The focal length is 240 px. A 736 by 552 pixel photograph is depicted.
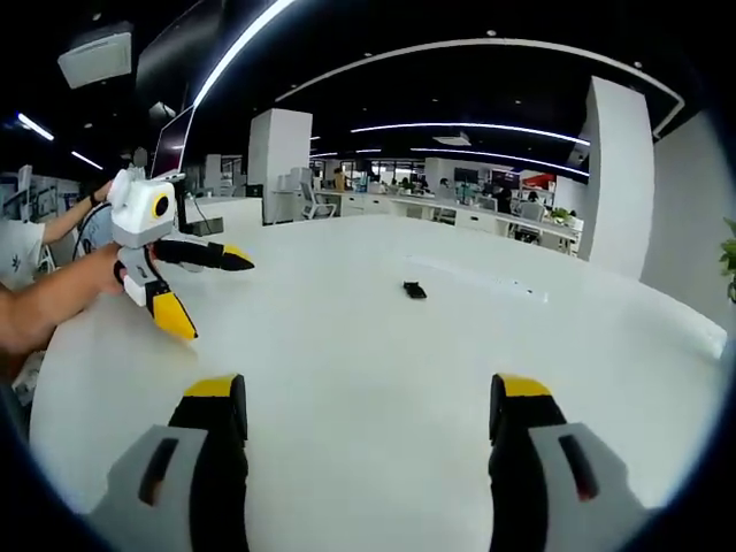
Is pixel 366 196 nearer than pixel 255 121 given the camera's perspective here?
Yes

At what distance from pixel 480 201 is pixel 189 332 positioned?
418.4 cm

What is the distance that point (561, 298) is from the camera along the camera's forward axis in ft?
0.977

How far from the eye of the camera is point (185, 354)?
15.5 centimetres

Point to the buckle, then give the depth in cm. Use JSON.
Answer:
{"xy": [414, 290], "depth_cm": 29.6}

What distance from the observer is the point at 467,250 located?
1.763 ft

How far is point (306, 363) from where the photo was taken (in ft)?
0.561

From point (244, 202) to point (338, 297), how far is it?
2027 millimetres

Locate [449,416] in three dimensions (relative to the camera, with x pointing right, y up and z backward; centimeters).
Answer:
(5.2, -9.1, -12.7)

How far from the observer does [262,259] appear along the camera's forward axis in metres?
0.398

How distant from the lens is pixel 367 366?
17.4cm

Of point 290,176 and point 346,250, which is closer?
point 346,250

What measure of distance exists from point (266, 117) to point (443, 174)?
3968 millimetres

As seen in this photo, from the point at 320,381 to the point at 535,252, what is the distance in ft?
2.359

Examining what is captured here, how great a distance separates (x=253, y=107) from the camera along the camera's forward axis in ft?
12.136

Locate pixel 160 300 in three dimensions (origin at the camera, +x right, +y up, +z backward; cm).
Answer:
(-17.5, -2.3, -14.8)

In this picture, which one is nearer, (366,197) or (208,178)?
(366,197)

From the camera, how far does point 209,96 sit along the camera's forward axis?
2.771 metres
